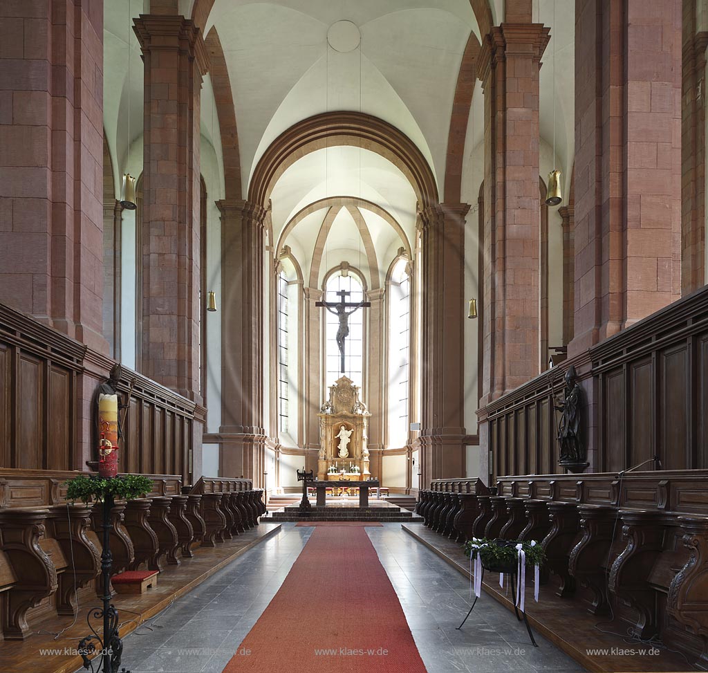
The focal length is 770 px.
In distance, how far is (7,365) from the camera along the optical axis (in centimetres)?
607

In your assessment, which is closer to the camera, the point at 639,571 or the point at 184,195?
the point at 639,571

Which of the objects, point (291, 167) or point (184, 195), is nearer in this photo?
point (184, 195)

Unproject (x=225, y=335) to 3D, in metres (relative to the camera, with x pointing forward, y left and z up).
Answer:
(21.08, 3.52, 0.02)

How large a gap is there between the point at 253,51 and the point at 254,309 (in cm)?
687

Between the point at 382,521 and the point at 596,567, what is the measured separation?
1243cm

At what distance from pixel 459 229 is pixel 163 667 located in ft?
58.2

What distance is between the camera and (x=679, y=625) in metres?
4.21

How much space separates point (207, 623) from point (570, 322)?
1551 cm

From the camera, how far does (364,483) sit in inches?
746

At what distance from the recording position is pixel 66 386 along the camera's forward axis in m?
7.18

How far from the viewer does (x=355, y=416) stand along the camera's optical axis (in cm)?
3109

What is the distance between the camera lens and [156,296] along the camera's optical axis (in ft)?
41.3

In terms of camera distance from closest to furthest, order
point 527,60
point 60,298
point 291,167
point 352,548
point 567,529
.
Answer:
point 567,529 < point 60,298 < point 352,548 < point 527,60 < point 291,167

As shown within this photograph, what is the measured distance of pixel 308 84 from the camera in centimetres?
2041

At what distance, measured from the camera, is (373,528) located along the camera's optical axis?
15.2 metres

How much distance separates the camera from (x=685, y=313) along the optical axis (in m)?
5.94

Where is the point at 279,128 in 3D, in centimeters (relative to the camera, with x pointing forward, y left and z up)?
(2145, 206, 578)

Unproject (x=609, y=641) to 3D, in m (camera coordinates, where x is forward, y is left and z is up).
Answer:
(4.54, -1.50, -1.79)

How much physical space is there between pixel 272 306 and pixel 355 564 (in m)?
20.0

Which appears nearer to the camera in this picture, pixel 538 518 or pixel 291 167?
pixel 538 518

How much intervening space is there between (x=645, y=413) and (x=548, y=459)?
10.5 feet

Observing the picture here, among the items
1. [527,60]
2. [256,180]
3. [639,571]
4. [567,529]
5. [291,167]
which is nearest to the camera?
[639,571]
